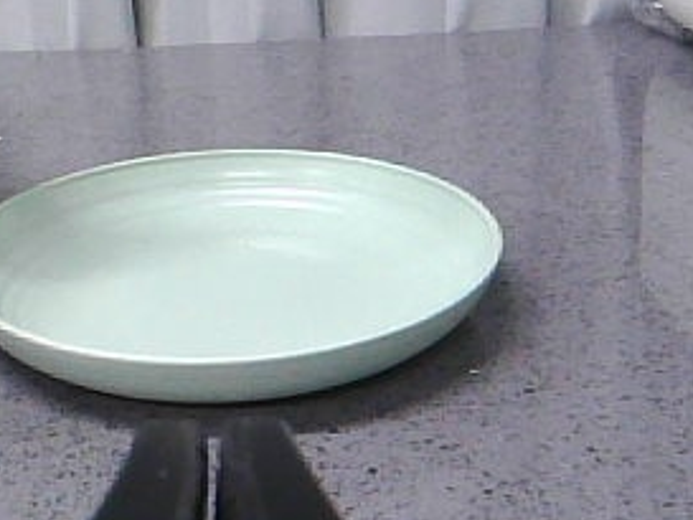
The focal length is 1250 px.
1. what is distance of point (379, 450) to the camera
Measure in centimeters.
Around 37.7 cm
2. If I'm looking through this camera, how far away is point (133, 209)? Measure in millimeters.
Around 520 mm
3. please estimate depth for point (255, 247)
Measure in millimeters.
Around 500 mm
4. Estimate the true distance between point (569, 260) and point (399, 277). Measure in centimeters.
Around 8.2 cm
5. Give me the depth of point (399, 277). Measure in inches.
Around 18.2 in
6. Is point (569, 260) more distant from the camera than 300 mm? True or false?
True
